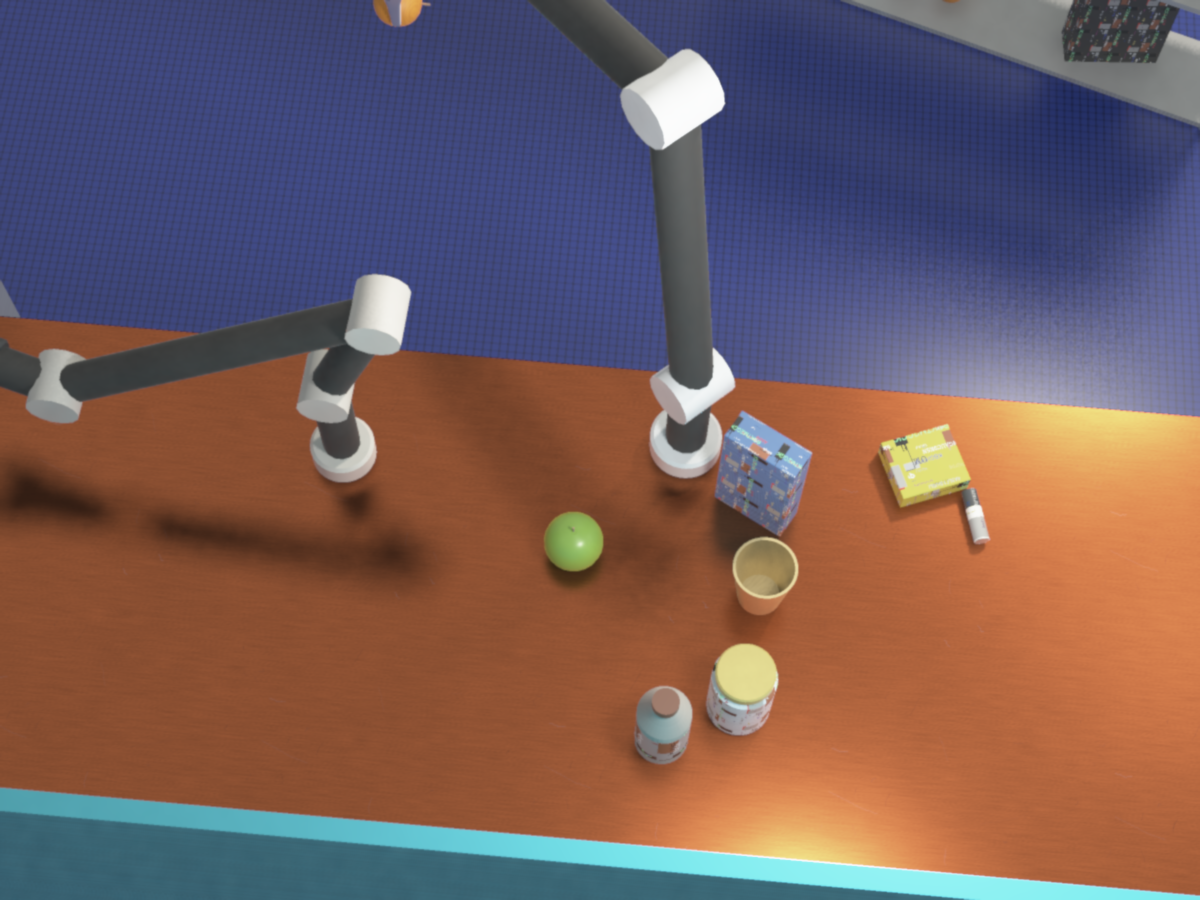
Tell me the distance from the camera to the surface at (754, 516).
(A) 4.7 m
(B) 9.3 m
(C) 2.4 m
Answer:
C
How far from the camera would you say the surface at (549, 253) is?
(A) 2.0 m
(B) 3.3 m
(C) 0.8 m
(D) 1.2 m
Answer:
B
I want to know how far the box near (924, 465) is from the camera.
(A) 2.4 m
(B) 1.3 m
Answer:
A
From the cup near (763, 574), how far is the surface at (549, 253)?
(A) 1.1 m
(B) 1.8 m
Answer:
A
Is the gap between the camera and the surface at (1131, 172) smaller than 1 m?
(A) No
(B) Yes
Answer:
A
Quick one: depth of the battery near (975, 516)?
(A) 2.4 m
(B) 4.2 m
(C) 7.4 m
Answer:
A
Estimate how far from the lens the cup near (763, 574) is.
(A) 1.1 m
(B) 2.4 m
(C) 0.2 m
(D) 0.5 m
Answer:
B
